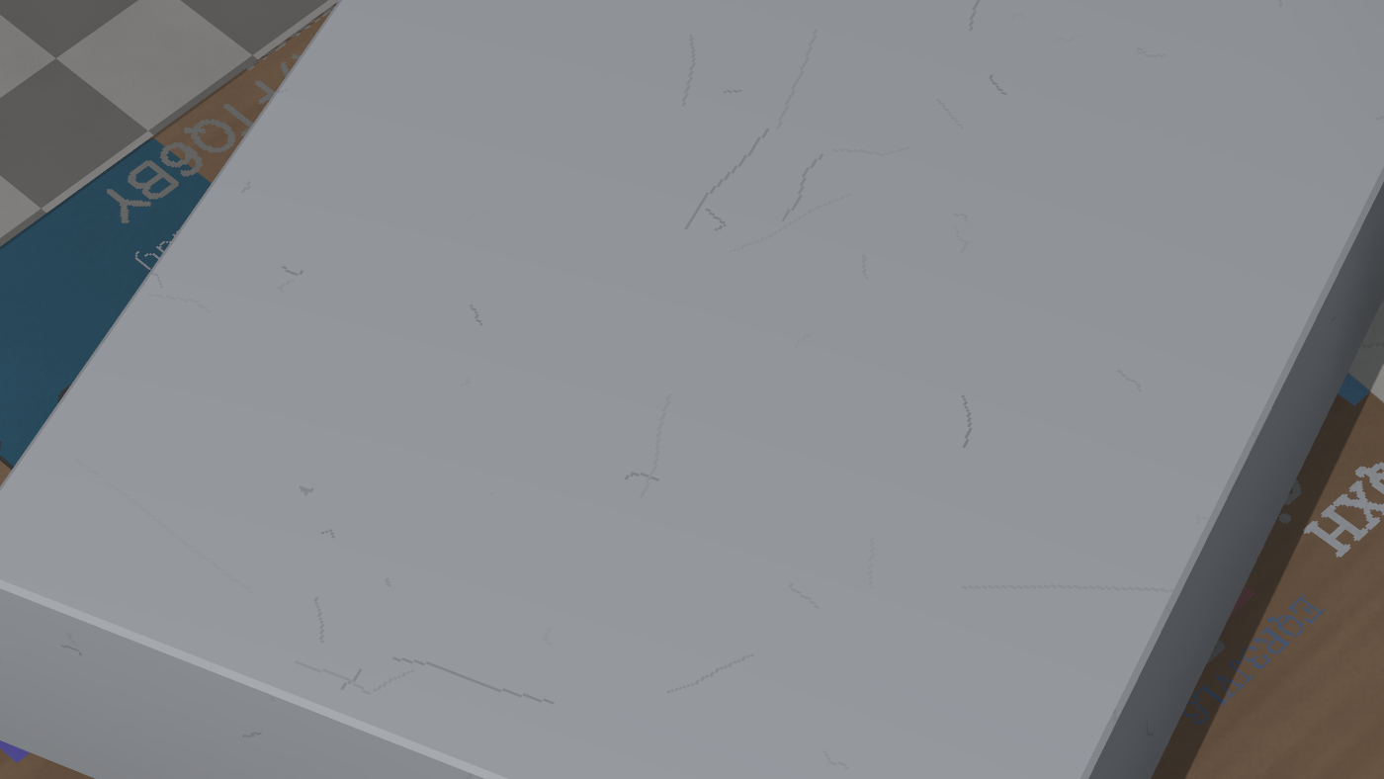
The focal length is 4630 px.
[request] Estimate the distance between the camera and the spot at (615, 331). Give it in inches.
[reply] 24.9 inches
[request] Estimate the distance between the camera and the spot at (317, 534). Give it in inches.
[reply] 24.1 inches
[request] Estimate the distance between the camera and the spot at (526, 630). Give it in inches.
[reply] 23.7 inches
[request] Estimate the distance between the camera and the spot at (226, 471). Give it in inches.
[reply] 24.3 inches
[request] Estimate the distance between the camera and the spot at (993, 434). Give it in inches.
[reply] 24.4 inches
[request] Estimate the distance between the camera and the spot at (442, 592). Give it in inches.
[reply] 23.8 inches
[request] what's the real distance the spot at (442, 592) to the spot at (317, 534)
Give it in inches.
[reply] 0.8 inches
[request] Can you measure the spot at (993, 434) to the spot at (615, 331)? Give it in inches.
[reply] 2.1 inches
